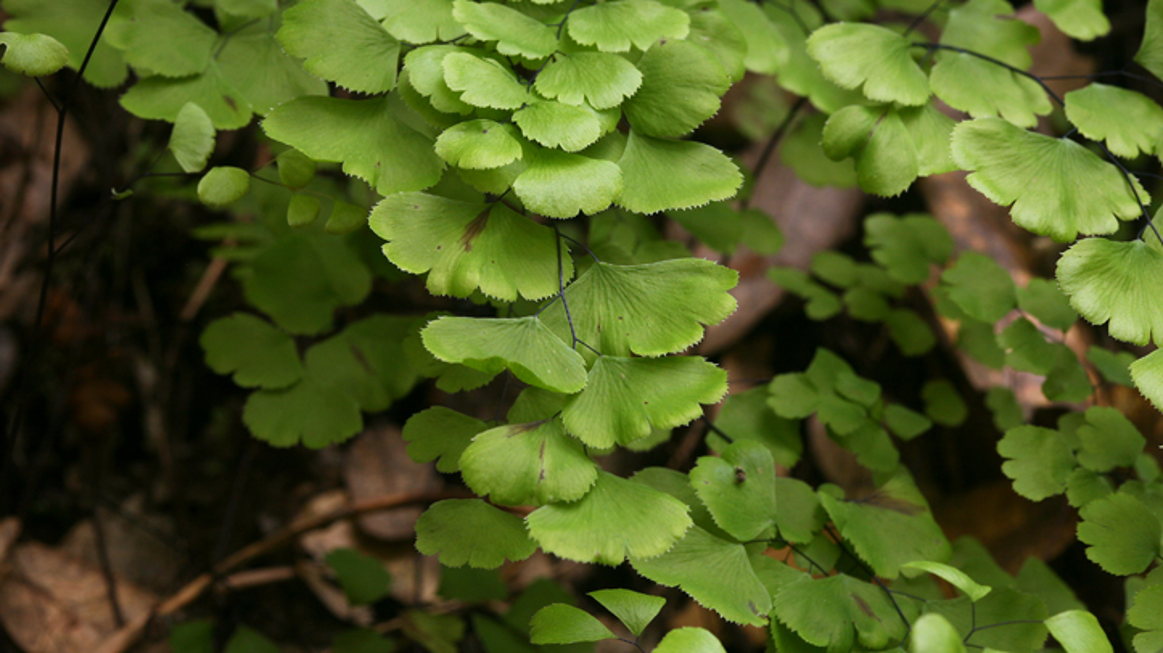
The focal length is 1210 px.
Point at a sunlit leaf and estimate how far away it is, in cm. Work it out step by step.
Pixel: (1046, 180)
Edges: (953, 140), (1136, 217)
Size in the image = sqrt((1136 - 953)^2 + (217 - 140)^2) = 199 px
True size: about 1.8 cm
Distance from the camera = focal length * true size / size in the image = 1210 * 1.8 / 199 = 10.9 cm
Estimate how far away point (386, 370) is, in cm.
13.9
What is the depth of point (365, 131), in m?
0.109
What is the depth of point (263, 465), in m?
0.191
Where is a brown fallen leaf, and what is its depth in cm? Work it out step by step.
Pixel: (386, 480)
Edges: (373, 427), (399, 539)
Size in the image = sqrt((399 - 373)^2 + (539 - 427)^2) = 115 px
True size: about 1.7 cm
Distance from the camera = focal length * true size / size in the image = 1210 * 1.7 / 115 = 17.9 cm
